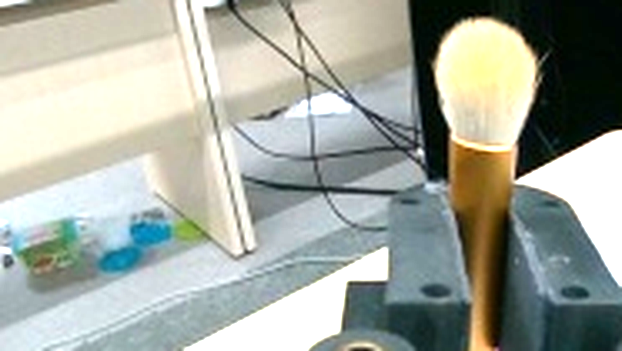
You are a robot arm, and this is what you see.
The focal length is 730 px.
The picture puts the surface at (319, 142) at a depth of 2.38 metres.
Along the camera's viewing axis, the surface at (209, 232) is 1.94 metres out.
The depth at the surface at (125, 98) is 1.57 metres.
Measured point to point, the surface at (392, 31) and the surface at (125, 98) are 0.67 metres apart.
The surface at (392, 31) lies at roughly 1.83 metres from the camera.
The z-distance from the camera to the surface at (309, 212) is 1.99 metres.
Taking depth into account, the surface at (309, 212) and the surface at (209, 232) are 0.27 metres apart.
